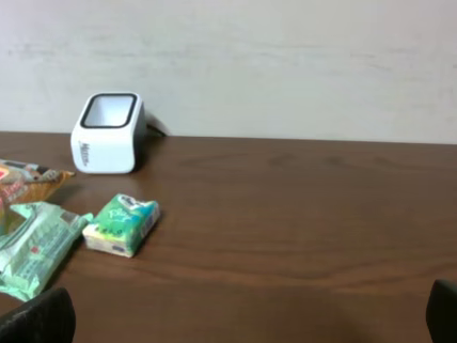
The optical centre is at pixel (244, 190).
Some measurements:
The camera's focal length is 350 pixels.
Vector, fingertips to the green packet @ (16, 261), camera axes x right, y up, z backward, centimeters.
(-19.9, -2.7, -20.5)

